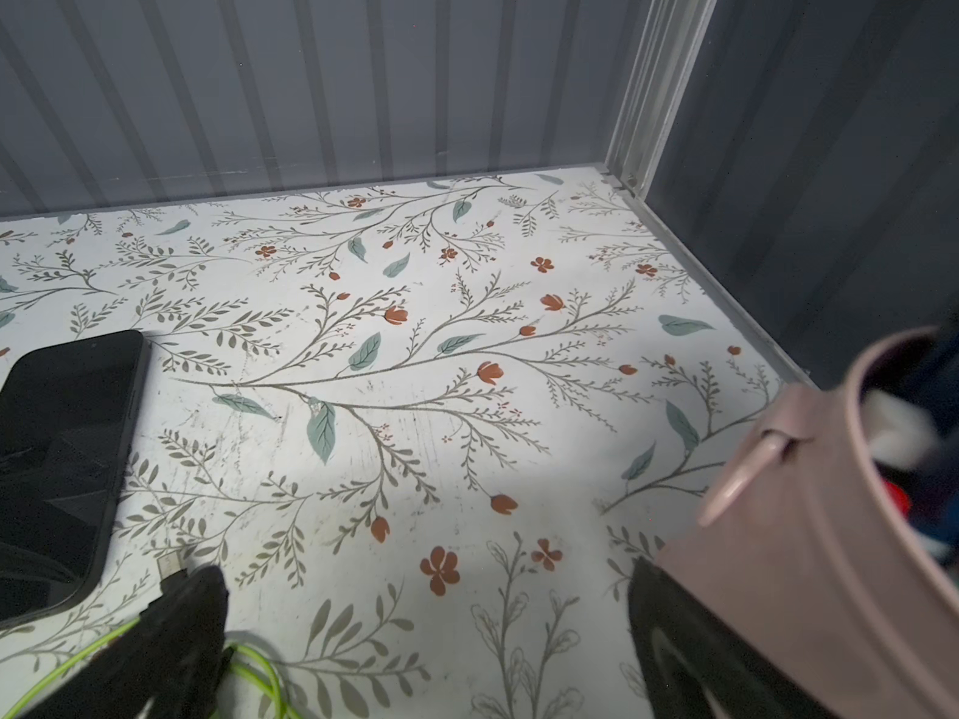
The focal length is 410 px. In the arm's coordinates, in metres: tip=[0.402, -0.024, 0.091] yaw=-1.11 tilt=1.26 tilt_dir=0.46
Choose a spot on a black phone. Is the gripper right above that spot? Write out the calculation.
Black phone: pixel (12, 558)
Spot straight below the gripper: (436, 670)
Error right in the image ≈ -0.179 m
Error up in the image ≈ 0.033 m
Image right, in the arm's axes = (cos(yaw), sin(yaw)) = (cos(-1.11), sin(-1.11)) = (0.445, -0.896)
Image up, in the arm's axes = (-sin(yaw), cos(yaw)) = (0.896, 0.445)
Move = error right · image right + error up · image up = -0.179 · (0.445, -0.896) + 0.033 · (0.896, 0.445) = (-0.050, 0.175) m
Goal = tip + move = (0.402, -0.024) + (-0.050, 0.175) = (0.352, 0.151) m
Distance to move = √((-0.050)² + 0.175²) = 0.182 m
Lined up (within 0.02 m)? 0.182 ≥ 0.02, so no
